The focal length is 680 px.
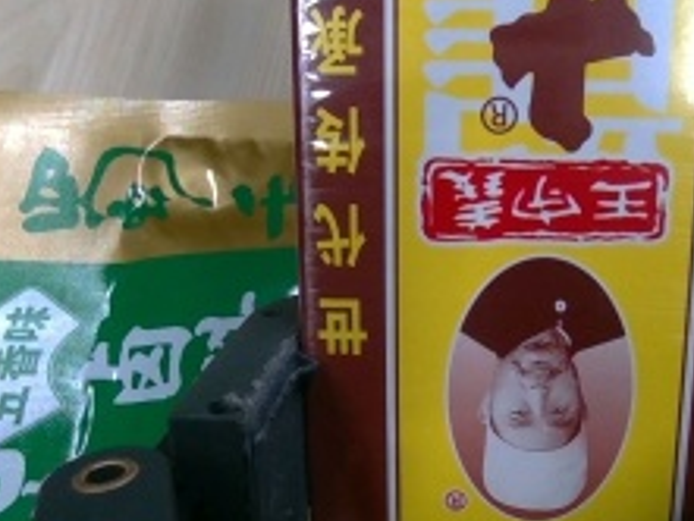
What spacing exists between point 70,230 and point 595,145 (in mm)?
156

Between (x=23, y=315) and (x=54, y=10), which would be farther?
(x=54, y=10)

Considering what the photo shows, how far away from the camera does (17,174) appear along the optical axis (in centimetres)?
20.5

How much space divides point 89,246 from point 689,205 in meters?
0.158

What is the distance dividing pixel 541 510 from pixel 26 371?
132 millimetres

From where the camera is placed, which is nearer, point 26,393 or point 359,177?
point 359,177

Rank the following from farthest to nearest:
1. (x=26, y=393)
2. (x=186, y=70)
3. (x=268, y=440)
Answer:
(x=186, y=70) → (x=26, y=393) → (x=268, y=440)

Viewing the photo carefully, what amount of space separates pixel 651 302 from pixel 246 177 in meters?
0.145

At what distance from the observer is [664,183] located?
7.4 cm

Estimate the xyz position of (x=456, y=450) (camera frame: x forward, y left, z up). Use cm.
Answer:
(8.2, -1.4, -2.4)

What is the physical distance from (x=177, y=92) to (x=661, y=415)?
194 millimetres

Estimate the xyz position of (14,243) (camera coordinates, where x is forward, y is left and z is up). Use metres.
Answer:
(0.192, 0.083, 0.004)

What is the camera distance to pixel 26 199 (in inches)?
7.89

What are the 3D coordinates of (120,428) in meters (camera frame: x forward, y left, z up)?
(0.160, 0.049, -0.038)

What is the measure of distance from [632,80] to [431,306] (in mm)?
34

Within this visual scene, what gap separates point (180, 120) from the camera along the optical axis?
21.8 centimetres

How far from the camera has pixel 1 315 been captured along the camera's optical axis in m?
0.180

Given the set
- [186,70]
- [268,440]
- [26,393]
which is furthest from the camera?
[186,70]

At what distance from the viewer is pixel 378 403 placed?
0.275ft

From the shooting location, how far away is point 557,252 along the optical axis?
0.253 ft

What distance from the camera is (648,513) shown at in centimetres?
7.8

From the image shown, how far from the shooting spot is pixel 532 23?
2.91 inches

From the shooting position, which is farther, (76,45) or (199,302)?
(76,45)
